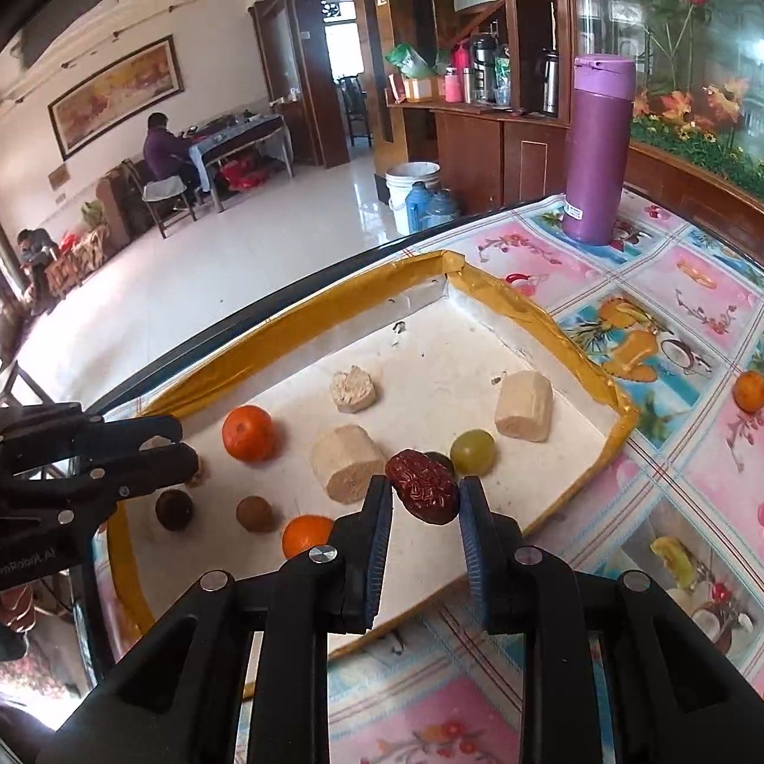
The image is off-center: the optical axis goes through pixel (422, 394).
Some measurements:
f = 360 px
Report the vector from the camera to the red date as three numbers in m, with axes x right, y down, z forward.
Answer:
(0.001, 0.031, 0.117)
Express the location of the green grape relative to the camera as a 3D vector in m, with the axes being x right, y down, z forward.
Answer:
(0.027, 0.031, 0.186)
Locate the purple flask in 3D relative to the camera. Output x, y, z in m, where the axes are x right, y down, z forward.
Answer:
(0.173, -0.240, 0.268)
